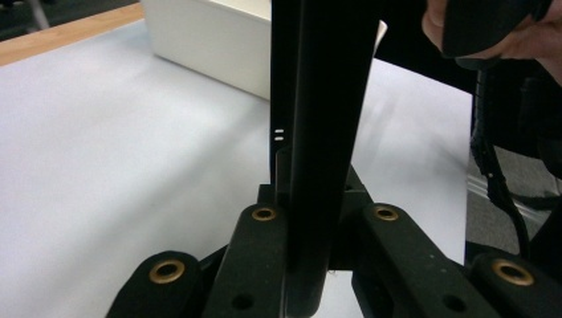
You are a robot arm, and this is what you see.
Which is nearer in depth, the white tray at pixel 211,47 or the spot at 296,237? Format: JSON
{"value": "spot at 296,237"}
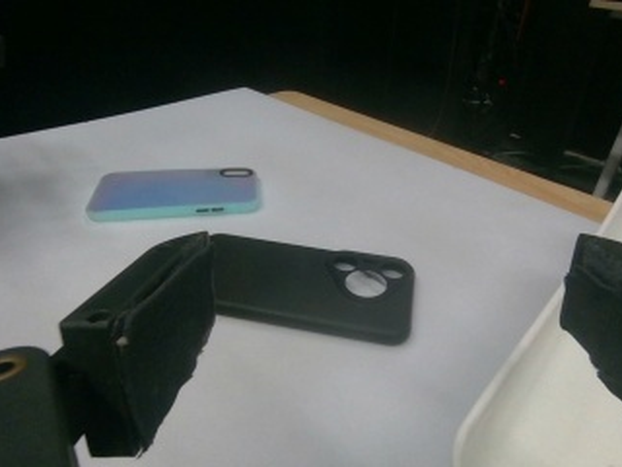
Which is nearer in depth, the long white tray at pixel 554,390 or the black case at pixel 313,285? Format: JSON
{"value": "long white tray"}
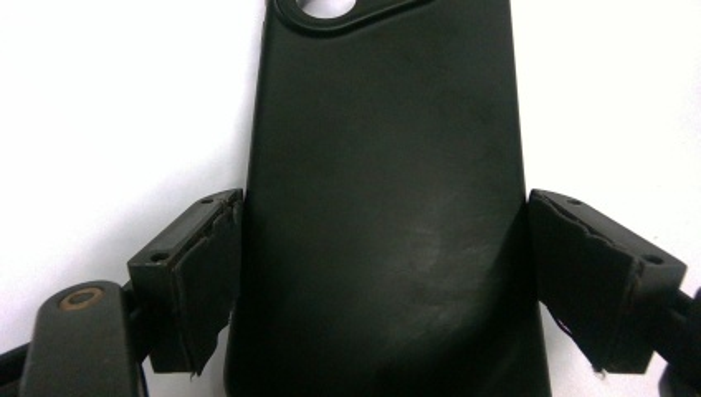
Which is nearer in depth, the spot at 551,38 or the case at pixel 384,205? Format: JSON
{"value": "case at pixel 384,205"}
